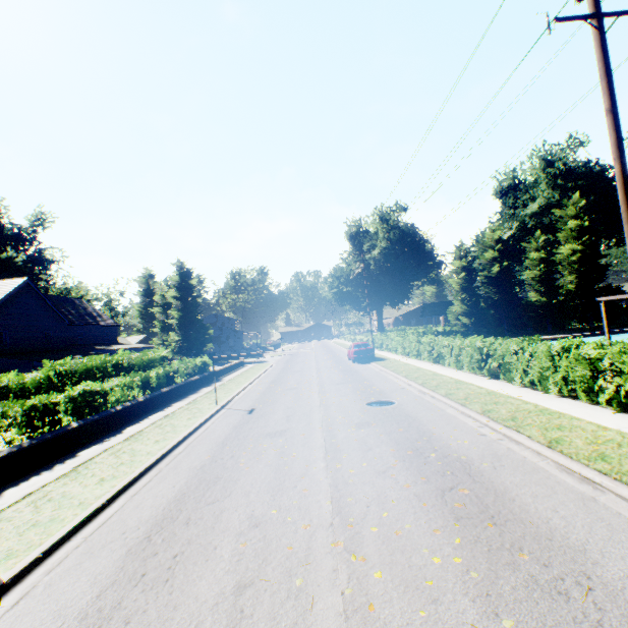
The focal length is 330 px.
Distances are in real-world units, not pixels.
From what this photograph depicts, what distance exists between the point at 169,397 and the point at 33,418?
7505 mm

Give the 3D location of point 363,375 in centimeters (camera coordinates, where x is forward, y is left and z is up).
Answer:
(2020, -309, -381)

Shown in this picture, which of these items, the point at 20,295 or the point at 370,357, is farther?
the point at 20,295

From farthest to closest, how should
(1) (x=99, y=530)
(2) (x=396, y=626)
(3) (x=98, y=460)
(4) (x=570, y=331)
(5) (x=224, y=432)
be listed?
(4) (x=570, y=331)
(5) (x=224, y=432)
(3) (x=98, y=460)
(1) (x=99, y=530)
(2) (x=396, y=626)

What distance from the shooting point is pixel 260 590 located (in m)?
3.80

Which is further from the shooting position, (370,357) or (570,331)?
(570,331)

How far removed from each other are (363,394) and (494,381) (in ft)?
18.0

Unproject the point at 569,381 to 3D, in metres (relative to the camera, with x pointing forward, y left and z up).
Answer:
(9.91, -7.71, -2.04)

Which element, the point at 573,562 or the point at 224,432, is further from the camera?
the point at 224,432

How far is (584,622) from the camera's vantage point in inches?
120

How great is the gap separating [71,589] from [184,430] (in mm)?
7036

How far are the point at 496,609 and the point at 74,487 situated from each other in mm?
8150

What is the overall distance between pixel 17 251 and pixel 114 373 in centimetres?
4204

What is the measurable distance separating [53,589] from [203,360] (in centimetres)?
2123

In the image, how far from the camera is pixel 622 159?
687 centimetres

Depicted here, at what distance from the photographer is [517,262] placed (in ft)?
174

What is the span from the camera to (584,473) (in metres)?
5.64

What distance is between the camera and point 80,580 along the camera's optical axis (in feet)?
14.1

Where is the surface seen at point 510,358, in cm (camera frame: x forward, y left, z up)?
(1310, -785, -181)

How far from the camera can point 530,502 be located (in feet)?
16.6

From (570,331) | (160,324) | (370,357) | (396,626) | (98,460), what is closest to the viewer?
(396,626)

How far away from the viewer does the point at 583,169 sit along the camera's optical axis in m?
49.9

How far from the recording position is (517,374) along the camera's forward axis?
1245 cm
